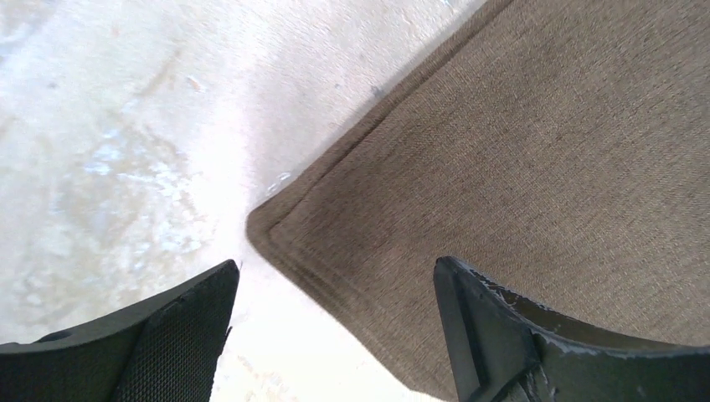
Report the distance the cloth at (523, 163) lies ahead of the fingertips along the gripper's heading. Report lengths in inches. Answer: The remaining forward travel before the fingers are even with the cloth at (523, 163) is 2.3 in.
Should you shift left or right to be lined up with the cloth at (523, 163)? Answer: For alignment with the cloth at (523, 163), the direction of travel is right.
